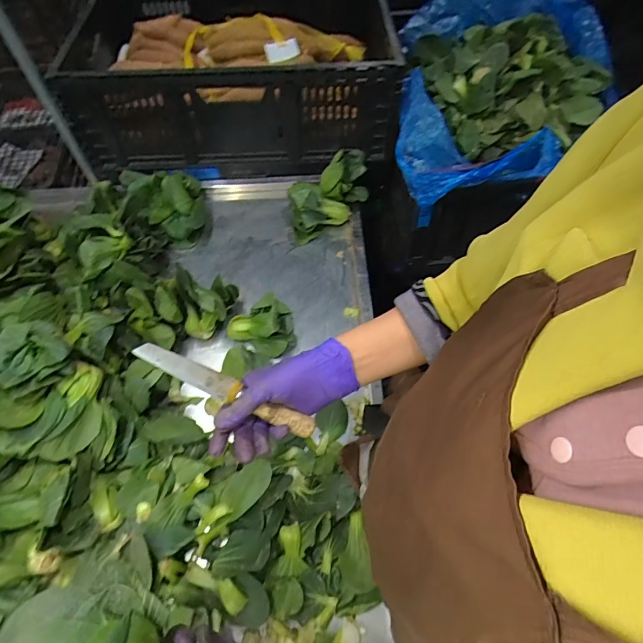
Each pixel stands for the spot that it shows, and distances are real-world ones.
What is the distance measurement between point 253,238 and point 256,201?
0.374 feet

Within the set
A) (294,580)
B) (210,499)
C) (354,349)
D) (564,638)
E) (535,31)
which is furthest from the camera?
(535,31)

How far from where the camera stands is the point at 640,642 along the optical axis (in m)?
0.151

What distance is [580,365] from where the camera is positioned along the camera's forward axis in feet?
0.627

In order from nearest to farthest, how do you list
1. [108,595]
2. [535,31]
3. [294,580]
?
[108,595]
[294,580]
[535,31]

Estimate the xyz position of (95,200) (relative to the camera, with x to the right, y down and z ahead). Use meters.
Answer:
(-0.393, -0.210, 0.731)

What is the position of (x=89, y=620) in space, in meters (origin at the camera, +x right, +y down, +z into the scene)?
(-0.177, 0.229, 0.321)

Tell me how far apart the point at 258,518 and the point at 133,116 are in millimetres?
704

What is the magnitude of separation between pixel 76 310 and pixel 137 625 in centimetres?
49.2

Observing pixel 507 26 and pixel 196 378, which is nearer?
pixel 196 378

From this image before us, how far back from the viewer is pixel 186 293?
61.9cm

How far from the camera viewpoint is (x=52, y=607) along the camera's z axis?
0.326 metres

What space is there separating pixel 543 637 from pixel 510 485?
2.39 inches

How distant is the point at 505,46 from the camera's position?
2.462 feet

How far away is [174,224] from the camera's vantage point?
0.784 meters

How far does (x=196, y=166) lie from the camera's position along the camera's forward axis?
0.843m

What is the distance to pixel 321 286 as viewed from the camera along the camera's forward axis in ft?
2.451

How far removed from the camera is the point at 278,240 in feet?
2.643

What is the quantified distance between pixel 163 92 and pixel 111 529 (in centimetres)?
68.6

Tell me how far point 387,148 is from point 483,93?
0.638ft

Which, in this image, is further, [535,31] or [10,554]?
[535,31]

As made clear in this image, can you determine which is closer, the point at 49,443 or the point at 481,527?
the point at 481,527

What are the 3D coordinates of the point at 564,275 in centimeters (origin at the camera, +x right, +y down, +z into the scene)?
(13.3, -2.5, 22.9)
